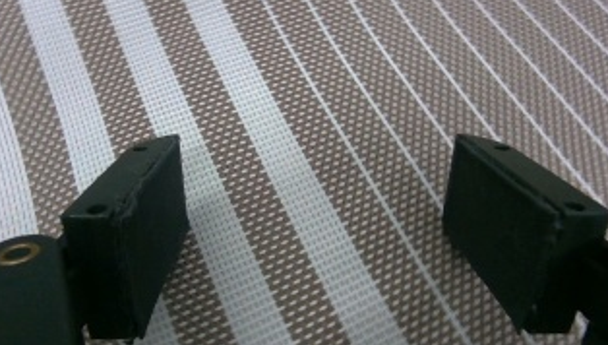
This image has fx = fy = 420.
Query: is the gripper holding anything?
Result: no, it's empty.
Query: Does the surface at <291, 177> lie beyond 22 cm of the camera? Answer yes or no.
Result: No.
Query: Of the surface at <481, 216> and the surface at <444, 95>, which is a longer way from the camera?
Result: The surface at <444, 95>.
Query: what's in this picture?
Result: two black gripper fingers are over a woven brownish-grey surface with pale stripes running across it.
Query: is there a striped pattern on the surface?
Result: yes, it has pale stripes of different widths.
